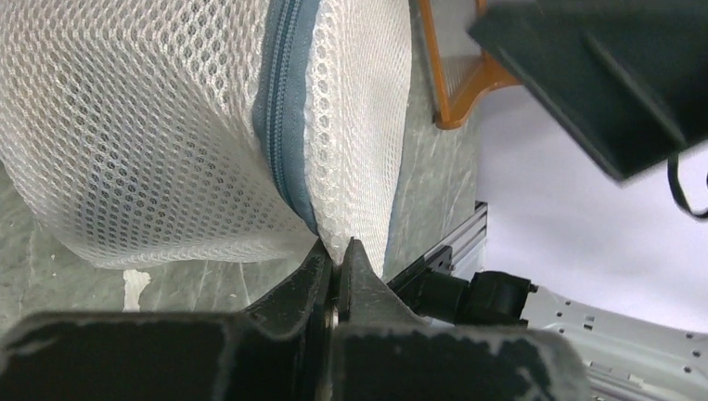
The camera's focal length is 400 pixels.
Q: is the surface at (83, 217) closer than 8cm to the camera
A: nope
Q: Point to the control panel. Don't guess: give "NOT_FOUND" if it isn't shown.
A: NOT_FOUND
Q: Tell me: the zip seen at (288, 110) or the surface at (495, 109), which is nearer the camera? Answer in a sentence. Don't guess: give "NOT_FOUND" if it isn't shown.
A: Of the two, the zip seen at (288, 110) and the surface at (495, 109), the one nearest the camera is the zip seen at (288, 110).
